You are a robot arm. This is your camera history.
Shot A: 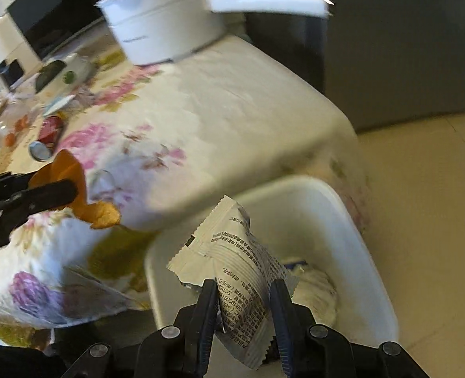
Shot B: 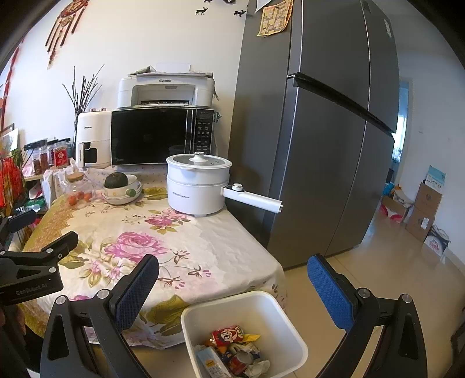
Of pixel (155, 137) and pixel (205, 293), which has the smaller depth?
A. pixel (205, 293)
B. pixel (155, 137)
A. pixel (205, 293)
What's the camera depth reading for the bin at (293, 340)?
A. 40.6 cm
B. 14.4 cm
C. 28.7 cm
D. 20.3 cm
C. 28.7 cm
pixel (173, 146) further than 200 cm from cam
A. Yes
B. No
B. No
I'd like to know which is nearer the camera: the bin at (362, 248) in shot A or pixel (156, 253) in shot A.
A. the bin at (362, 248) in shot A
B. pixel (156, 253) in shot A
A. the bin at (362, 248) in shot A
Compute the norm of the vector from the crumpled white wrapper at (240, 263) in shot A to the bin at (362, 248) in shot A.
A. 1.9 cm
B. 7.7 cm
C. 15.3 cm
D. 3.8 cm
C. 15.3 cm
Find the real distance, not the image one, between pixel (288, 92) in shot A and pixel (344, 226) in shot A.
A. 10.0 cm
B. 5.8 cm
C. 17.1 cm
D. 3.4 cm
C. 17.1 cm
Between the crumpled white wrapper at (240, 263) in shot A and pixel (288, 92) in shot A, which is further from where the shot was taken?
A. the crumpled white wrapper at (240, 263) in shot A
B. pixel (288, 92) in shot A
B. pixel (288, 92) in shot A
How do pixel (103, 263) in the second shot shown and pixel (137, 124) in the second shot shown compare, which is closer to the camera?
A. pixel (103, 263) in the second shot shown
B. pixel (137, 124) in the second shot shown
A. pixel (103, 263) in the second shot shown
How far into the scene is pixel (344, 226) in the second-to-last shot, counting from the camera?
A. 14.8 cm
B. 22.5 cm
B. 22.5 cm
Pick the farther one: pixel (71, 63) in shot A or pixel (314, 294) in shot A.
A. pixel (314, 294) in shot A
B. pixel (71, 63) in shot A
B. pixel (71, 63) in shot A
